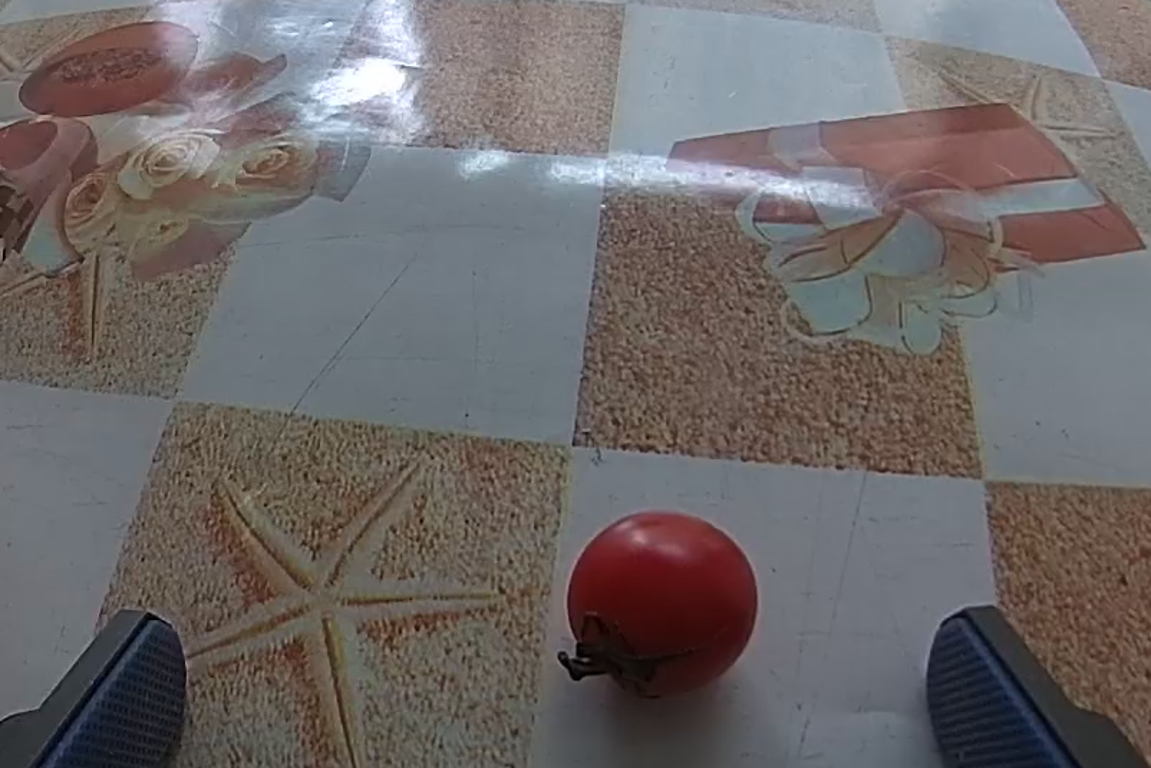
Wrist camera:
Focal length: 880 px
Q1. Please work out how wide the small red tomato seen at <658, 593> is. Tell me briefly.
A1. Roughly 2.2 cm.

